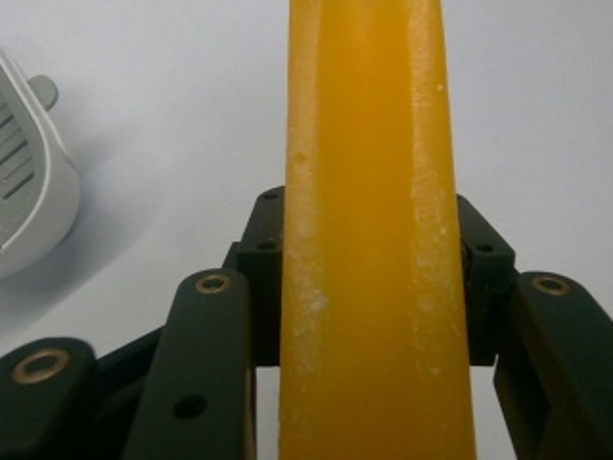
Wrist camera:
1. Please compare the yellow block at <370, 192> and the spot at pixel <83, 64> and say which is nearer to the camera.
the yellow block at <370, 192>
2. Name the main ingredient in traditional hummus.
Chickpeas
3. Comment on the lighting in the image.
The lighting is soft and slightly dim, with a gentle shadow on the left.
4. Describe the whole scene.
A long, slightly translucent yellow-orange bar runs up the middle of the view, with dark gripper parts fitted with brass-coloured rings on both sides. Behind them is a plain pale surface. At the left edge, part of a rounded white and grey object with slots can be seen.
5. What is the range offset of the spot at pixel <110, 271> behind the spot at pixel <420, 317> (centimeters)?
around 15.7 cm
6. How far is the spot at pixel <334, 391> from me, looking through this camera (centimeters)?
around 5.9 cm
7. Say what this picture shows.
A close-up of a long yellow-orange object between the dark jaws of a gripper, above a plain pale surface.
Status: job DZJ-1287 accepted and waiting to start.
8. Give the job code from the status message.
The job code is DZJ-1287.
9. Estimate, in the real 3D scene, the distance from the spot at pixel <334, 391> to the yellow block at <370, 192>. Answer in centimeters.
around 3.0 cm
